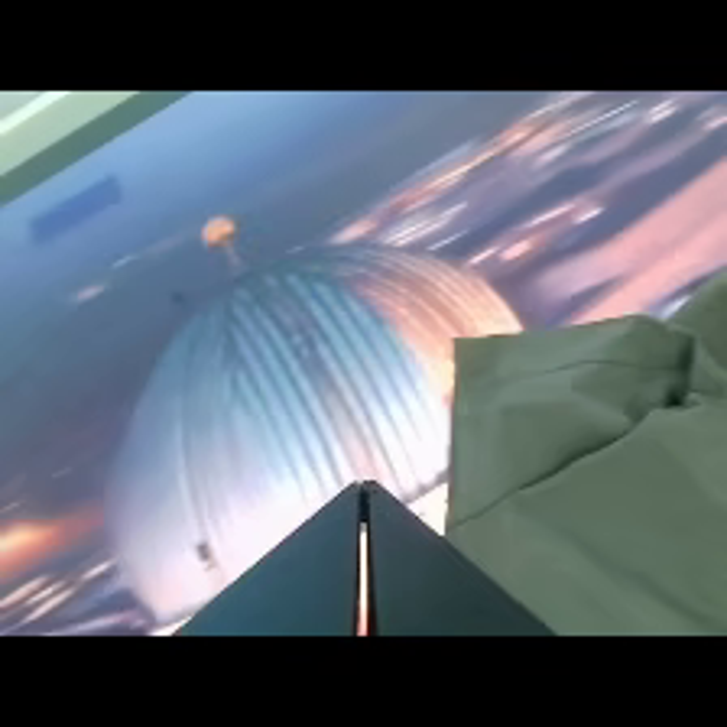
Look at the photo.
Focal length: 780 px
- I'd like the distance from the camera to the spot at column 709, row 167. A rough figure will do. Tell me briefly.
- Depth: 506 mm.
- What's the depth of the spot at column 475, row 202 in this frame? A rough figure will do. Answer in a sentence.
- It's about 564 mm away.
- i need the depth for the spot at column 511, row 566
A rough figure will do. Tell me briefly.
- Depth: 460 mm.
- Give me the depth of the spot at column 371, row 455. A rough figure will do. Answer in a sentence.
- I'd say 521 mm.
